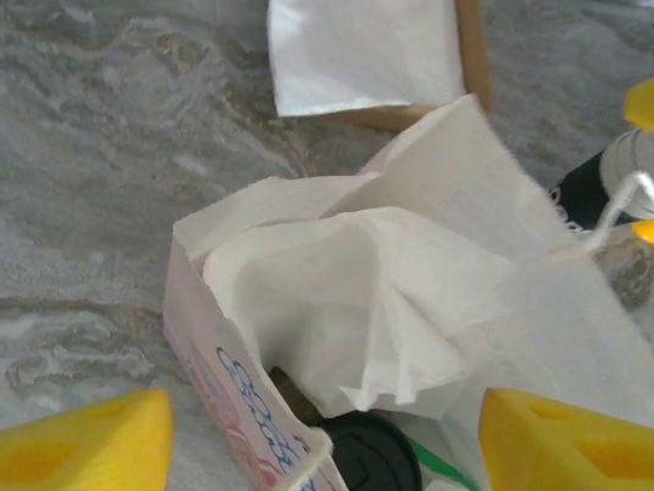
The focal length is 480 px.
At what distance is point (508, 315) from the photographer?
20.0cm

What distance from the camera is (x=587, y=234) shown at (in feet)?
1.747

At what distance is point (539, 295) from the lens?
7.15 inches

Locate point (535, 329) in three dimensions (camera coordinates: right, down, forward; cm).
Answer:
(8.3, 3.3, 19.1)

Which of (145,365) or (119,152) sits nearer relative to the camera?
(145,365)

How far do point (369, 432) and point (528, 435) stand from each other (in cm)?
23.1

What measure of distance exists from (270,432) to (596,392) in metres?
0.123

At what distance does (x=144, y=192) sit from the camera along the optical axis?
41.4 cm

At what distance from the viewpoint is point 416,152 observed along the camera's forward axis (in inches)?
6.38

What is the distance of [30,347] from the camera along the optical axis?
0.359 metres

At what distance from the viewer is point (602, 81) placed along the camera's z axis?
2.080 feet

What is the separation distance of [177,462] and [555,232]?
0.334 meters

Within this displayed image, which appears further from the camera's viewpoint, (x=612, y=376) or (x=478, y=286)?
(x=478, y=286)

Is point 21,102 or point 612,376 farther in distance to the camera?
point 21,102

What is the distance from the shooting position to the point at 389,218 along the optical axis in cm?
18.8

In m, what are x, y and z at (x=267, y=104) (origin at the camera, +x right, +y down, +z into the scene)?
(-0.060, -0.141, 0.472)

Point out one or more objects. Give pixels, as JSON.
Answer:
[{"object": "crumpled white napkin", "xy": [349, 297]}, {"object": "open white paper bag", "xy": [228, 358]}]

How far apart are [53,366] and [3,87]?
0.242 metres
